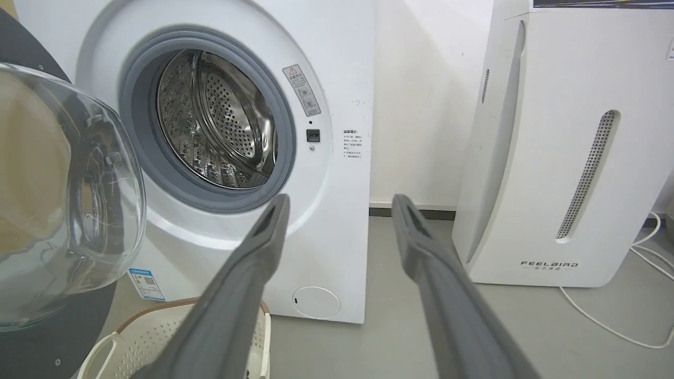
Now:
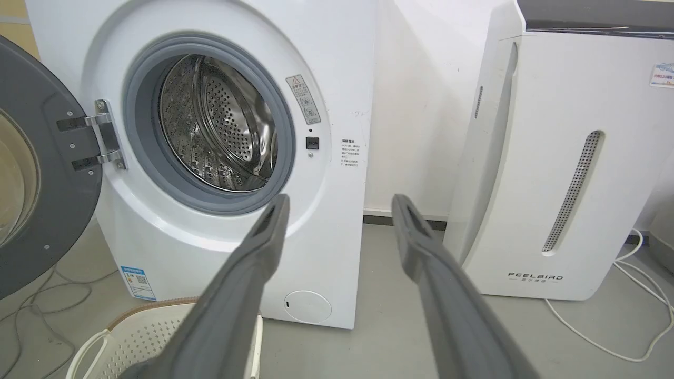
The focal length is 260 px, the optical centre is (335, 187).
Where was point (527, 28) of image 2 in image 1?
[535, 5]
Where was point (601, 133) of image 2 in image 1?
[616, 113]
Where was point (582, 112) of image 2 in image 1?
[595, 91]
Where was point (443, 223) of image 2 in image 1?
[452, 213]
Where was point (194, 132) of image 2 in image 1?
[195, 131]
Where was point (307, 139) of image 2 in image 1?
[308, 131]
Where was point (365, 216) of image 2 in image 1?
[371, 208]
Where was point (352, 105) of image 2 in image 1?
[352, 94]
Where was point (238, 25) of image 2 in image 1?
[231, 15]
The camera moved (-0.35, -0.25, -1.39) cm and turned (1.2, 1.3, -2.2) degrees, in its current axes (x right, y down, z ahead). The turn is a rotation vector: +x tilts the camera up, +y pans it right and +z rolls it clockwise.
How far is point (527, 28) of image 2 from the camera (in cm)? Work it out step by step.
Match in image 1: (535, 5)
Lens distortion: too large to triangulate
Depth by eye ≈ 45.9 cm
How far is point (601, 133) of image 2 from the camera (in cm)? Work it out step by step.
Match in image 1: (616, 113)
Lens distortion: too large to triangulate
Depth by eye ≈ 49.4 cm
